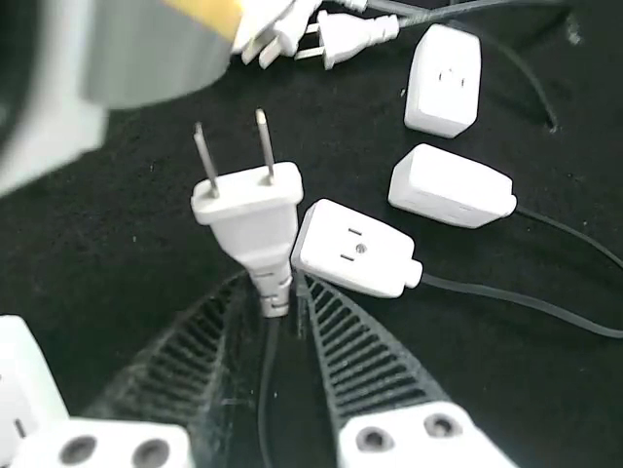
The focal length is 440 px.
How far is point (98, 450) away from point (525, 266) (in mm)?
207

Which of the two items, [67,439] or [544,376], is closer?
[67,439]

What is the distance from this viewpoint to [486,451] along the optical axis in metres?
0.07

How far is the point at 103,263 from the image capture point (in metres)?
0.18

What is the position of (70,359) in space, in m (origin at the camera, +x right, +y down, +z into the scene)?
(-0.093, 0.051, 0.175)

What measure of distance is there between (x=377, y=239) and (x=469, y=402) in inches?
3.44

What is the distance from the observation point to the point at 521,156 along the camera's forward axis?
0.23 meters

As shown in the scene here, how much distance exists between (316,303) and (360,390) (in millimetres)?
33

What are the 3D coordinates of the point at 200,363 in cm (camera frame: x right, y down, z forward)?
(-2.4, 3.0, 9.9)

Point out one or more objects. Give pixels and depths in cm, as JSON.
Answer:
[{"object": "white two-prong plug", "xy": [245, 209], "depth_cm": 10.4}, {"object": "white outlet socket", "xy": [355, 250], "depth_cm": 18.6}]

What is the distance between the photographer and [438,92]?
20.9cm

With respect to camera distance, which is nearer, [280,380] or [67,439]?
[67,439]

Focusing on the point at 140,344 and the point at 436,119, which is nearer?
the point at 140,344

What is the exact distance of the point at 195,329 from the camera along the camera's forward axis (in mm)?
107

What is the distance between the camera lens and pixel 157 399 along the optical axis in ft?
0.29

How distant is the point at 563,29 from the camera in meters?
0.25

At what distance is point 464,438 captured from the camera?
7.6 centimetres

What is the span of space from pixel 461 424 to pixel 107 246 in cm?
15.6
